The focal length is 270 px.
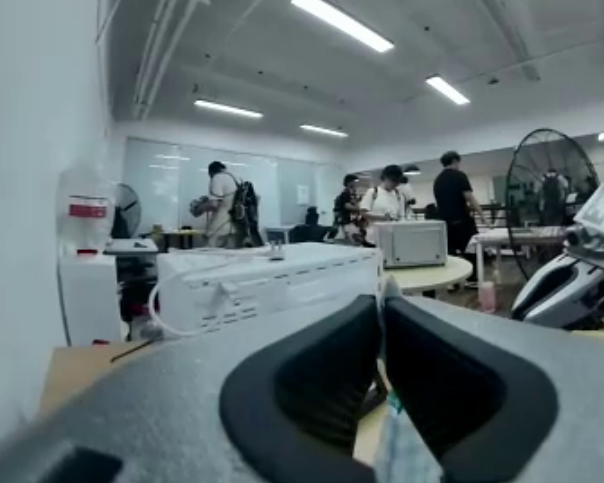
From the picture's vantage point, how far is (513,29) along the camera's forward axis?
2.060 m

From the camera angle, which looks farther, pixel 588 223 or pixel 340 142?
pixel 340 142

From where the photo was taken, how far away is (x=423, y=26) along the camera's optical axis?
271.8 centimetres

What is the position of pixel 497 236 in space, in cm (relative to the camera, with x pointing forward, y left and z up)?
(260.3, -217.8, -5.2)

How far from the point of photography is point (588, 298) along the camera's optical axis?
0.588ft

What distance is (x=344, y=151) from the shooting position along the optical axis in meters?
6.619

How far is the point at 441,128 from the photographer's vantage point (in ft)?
15.917

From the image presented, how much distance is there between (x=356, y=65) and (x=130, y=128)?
4.553m

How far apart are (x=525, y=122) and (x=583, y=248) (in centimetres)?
559.4

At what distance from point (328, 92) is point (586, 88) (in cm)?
542.2

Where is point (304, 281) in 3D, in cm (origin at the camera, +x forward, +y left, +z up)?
(54.6, -0.4, -7.6)

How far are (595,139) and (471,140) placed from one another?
98.59 inches

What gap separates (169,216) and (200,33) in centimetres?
344.5

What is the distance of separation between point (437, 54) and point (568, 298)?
4848mm

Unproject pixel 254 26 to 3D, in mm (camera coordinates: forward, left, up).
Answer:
(3208, 886, 3011)

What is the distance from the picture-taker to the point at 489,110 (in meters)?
4.030

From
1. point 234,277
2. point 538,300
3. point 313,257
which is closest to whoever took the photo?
point 538,300

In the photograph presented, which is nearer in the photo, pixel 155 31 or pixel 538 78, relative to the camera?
pixel 155 31

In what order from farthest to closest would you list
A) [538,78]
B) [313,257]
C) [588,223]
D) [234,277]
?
[538,78] → [313,257] → [234,277] → [588,223]

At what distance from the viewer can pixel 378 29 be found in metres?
2.998

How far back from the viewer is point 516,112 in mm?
3667

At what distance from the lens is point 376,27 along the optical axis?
296.2 centimetres
